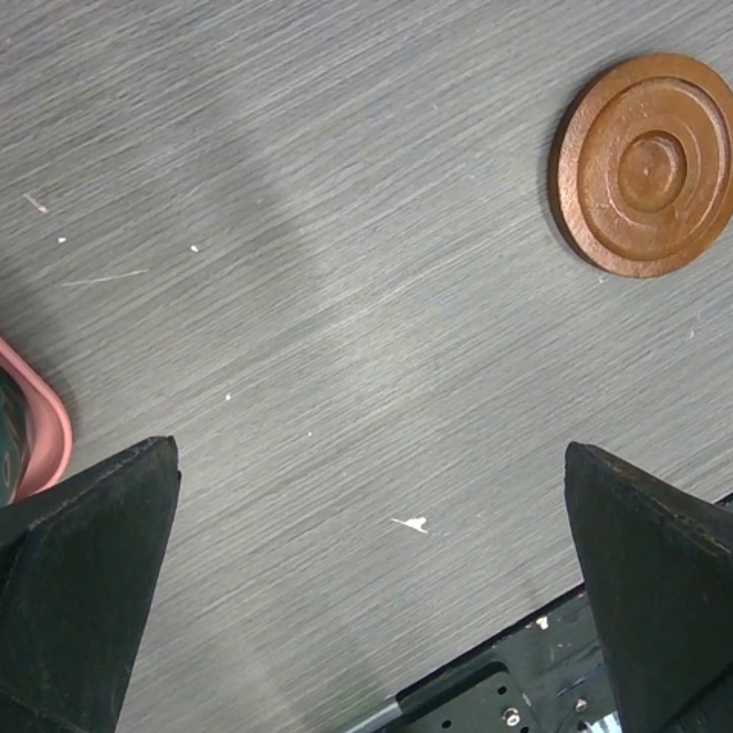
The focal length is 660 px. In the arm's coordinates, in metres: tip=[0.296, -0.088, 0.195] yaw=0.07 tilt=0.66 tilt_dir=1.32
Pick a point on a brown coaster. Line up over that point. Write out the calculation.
Brown coaster: at (652, 148)
Spot straight below the gripper: (285, 317)
Error right in the image ≈ 0.188 m
Error up in the image ≈ 0.080 m
Image right, in the arm's axes = (cos(yaw), sin(yaw)) = (cos(0.07), sin(0.07)) = (0.998, 0.070)
Image up, in the arm's axes = (-sin(yaw), cos(yaw)) = (-0.070, 0.998)
Move = error right × image right + error up × image up = 0.188 × (0.998, 0.070) + 0.080 × (-0.070, 0.998) = (0.182, 0.093) m
New position = tip + move = (0.296, -0.088) + (0.182, 0.093) = (0.478, 0.005) m
Distance to move = √(0.182² + 0.093²) = 0.204 m
Lined up already (within 0.02 m)? 0.204 ≥ 0.02, so no
